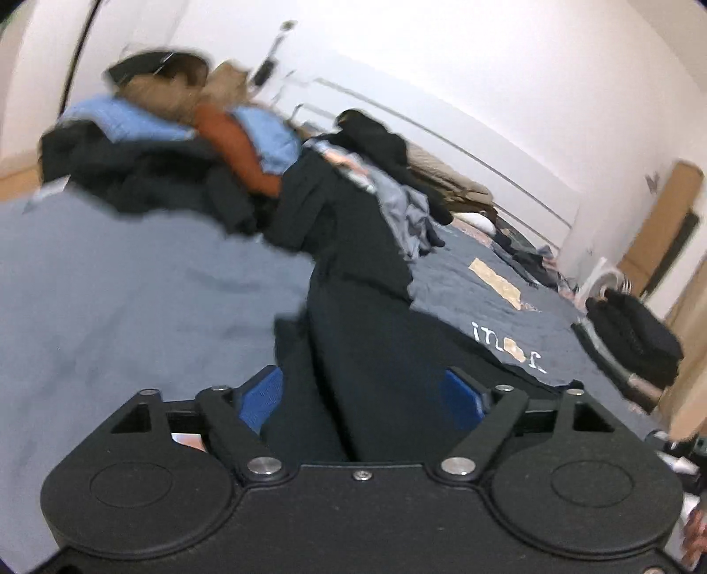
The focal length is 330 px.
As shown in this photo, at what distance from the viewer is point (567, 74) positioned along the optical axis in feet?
4.479

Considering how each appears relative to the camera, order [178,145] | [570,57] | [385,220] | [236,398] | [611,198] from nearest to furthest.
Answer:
[236,398] → [178,145] → [385,220] → [570,57] → [611,198]

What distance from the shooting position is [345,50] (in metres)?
1.457

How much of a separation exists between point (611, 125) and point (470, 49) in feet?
3.373

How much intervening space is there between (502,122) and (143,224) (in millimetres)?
1828

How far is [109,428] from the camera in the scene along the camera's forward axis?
0.211 feet

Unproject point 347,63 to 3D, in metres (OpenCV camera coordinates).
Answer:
(-0.084, -1.231, 1.476)

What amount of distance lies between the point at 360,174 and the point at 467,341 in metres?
0.386

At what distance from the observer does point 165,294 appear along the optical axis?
11.44 inches

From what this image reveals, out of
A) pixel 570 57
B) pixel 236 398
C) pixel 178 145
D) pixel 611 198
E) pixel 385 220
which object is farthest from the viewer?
pixel 611 198

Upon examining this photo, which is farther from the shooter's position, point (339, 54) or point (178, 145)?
point (339, 54)

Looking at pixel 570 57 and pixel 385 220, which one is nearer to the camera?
pixel 385 220

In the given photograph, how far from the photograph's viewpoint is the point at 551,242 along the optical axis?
181.3cm

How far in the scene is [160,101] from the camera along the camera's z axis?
0.575m

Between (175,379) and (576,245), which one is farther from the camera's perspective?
(576,245)

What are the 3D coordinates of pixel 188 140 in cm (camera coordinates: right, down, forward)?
(-27.4, -24.0, 43.0)

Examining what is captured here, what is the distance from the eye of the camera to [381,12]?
133.6 cm

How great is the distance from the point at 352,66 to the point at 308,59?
0.840ft

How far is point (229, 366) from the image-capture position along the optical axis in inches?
10.46

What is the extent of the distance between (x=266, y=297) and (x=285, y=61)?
1.771 meters

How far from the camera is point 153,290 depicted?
284mm

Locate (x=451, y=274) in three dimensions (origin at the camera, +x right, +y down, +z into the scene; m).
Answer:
(0.210, -0.041, 0.767)

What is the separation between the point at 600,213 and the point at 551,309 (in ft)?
4.195
